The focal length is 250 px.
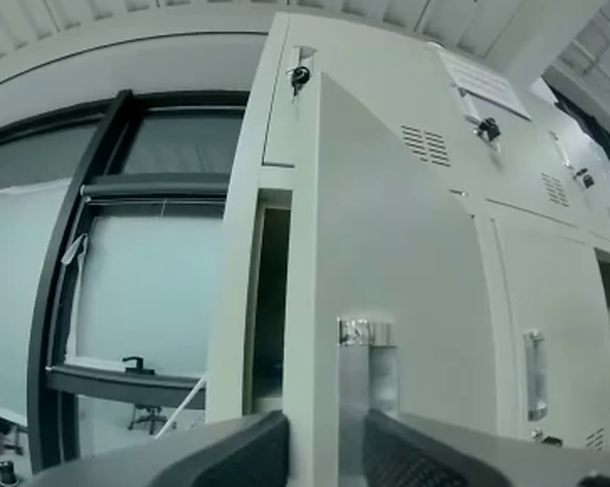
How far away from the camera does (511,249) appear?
27.6 centimetres

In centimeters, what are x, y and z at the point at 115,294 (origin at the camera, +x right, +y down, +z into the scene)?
(-81.3, 19.0, 95.4)

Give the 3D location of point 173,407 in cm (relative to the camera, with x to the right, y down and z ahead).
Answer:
(-46.4, 54.2, 72.1)

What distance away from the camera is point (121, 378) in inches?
29.52

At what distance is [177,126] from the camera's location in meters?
1.497

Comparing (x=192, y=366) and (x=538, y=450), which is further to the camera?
(x=192, y=366)

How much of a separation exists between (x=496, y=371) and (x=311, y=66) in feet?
1.606

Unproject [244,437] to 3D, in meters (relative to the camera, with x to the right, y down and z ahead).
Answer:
(-0.023, 0.067, 0.073)

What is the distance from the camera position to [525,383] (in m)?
0.203

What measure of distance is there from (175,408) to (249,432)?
2.992 feet

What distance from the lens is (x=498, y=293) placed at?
0.247 meters

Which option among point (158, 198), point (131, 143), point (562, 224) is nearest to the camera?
point (562, 224)

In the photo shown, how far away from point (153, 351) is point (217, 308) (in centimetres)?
91.3

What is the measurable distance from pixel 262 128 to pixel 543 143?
0.563 meters

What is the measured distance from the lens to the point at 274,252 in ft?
0.891

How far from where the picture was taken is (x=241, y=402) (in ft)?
0.595

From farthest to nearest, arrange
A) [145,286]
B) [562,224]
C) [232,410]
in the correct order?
[145,286], [562,224], [232,410]

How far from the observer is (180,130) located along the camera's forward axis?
1.486 metres

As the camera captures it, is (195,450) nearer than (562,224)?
Yes

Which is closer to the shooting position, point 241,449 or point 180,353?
point 241,449

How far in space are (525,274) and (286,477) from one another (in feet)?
1.149

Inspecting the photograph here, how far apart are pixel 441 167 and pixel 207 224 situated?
102.3 cm

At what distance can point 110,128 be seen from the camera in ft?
4.083
